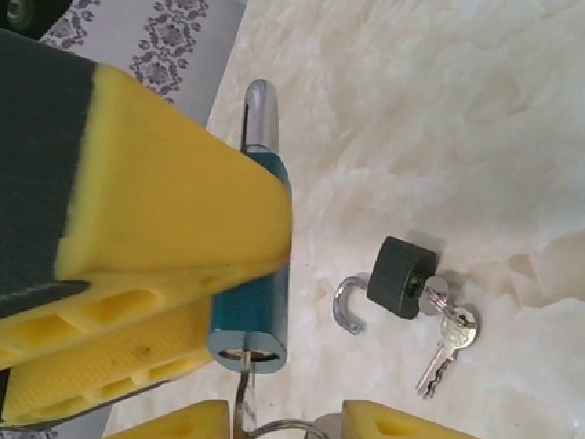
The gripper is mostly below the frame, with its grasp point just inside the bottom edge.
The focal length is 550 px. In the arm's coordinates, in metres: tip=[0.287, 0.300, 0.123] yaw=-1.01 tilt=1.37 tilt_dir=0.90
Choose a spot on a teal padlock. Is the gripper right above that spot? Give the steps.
Teal padlock: pixel (253, 291)
Spot straight below the gripper: (286, 427)
Error right in the image ≈ 0.011 m, after correcting for the viewing angle (in raw pixels, the point is left of the landing spot)
Error up in the image ≈ 0.016 m
Image right, in the arm's axes = (cos(yaw), sin(yaw)) = (cos(-1.01), sin(-1.01)) = (0.532, -0.847)
Image up, in the arm's axes = (-sin(yaw), cos(yaw)) = (0.847, 0.532)
Move = error right × image right + error up × image up = 0.011 × (0.532, -0.847) + 0.016 × (0.847, 0.532) = (0.019, -0.001) m
Goal = tip + move = (0.287, 0.300) + (0.019, -0.001) = (0.306, 0.299) m
Length of the move = √(0.019² + (-0.001)²) = 0.019 m
Lined up (within 0.02 m)? 0.019 < 0.02, so yes
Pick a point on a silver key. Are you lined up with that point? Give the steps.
Silver key: pixel (244, 401)
Spot straight below the gripper: (286, 427)
Error right in the image ≈ -0.008 m
Error up in the image ≈ 0.008 m
Image right, in the arm's axes = (cos(yaw), sin(yaw)) = (cos(-1.01), sin(-1.01)) = (0.532, -0.847)
Image up, in the arm's axes = (-sin(yaw), cos(yaw)) = (0.847, 0.532)
Move = error right × image right + error up × image up = -0.008 × (0.532, -0.847) + 0.008 × (0.847, 0.532) = (0.003, 0.011) m
Goal = tip + move = (0.287, 0.300) + (0.003, 0.011) = (0.290, 0.311) m
Length of the move = √(0.003² + 0.011²) = 0.011 m
Lined up (within 0.02 m)? 0.011 < 0.02, so yes
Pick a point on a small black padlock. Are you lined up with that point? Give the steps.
Small black padlock: pixel (400, 276)
Spot straight below the gripper: (286, 427)
Error right in the image ≈ -0.058 m, after correcting for the viewing angle (in raw pixels, the point is right of the landing spot)
Error up in the image ≈ 0.105 m
Image right, in the arm's axes = (cos(yaw), sin(yaw)) = (cos(-1.01), sin(-1.01)) = (0.532, -0.847)
Image up, in the arm's axes = (-sin(yaw), cos(yaw)) = (0.847, 0.532)
Move = error right × image right + error up × image up = -0.058 × (0.532, -0.847) + 0.105 × (0.847, 0.532) = (0.058, 0.105) m
Goal = tip + move = (0.287, 0.300) + (0.058, 0.105) = (0.345, 0.405) m
Length of the move = √(0.058² + 0.105²) = 0.120 m
Lined up (within 0.02 m)? 0.120 ≥ 0.02, so no
